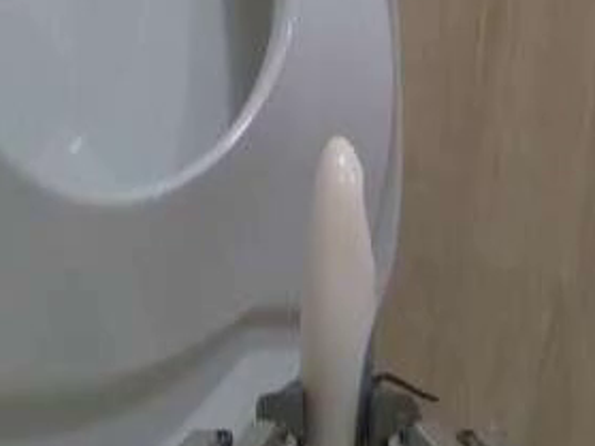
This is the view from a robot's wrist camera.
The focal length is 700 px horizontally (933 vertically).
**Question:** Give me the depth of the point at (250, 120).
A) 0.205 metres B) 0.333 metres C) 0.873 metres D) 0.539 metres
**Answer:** B

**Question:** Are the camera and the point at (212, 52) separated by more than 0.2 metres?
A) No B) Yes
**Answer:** B

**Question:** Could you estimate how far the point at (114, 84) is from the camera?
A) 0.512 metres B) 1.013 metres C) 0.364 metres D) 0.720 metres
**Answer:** C

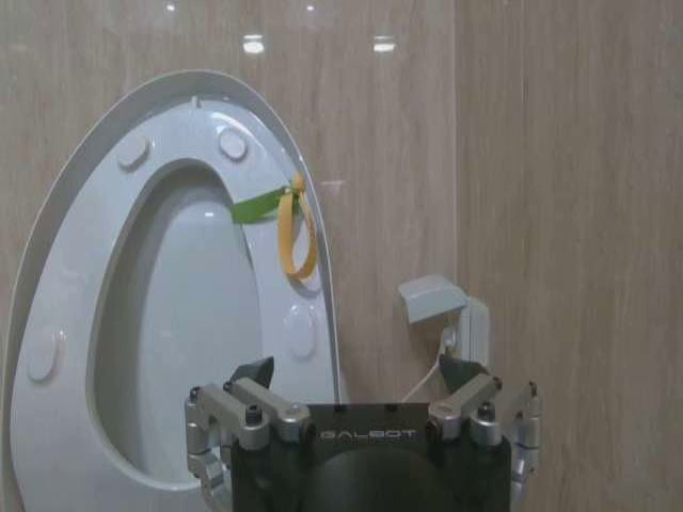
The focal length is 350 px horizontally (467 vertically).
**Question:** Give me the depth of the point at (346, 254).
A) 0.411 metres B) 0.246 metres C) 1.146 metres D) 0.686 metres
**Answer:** D

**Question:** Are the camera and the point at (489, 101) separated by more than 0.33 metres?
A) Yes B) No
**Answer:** A

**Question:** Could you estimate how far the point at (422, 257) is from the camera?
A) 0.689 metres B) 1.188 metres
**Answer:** A

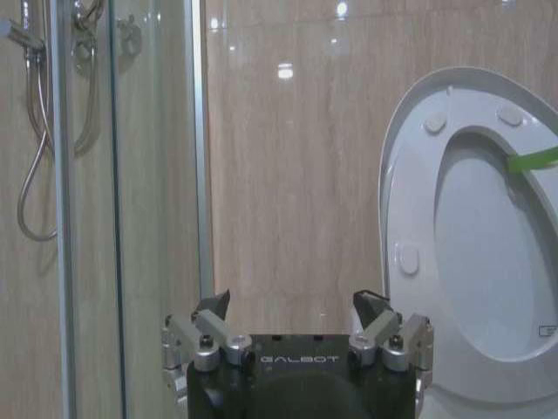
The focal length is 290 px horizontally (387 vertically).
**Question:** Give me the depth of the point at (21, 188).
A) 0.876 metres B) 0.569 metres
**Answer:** A

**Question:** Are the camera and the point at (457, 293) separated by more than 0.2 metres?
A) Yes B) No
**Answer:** A

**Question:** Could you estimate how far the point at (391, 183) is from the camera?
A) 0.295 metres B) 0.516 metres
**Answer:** B

